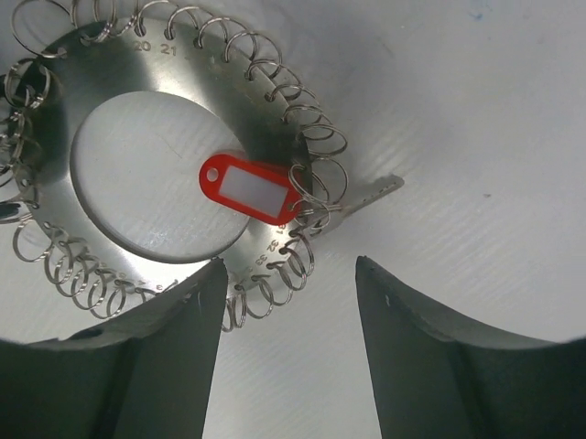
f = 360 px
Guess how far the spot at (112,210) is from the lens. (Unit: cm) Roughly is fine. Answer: 18 cm
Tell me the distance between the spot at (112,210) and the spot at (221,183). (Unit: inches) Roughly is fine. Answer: 2 in
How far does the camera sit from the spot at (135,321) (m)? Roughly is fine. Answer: 0.08 m
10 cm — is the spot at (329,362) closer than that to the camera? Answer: No
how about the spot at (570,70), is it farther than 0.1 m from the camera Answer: Yes
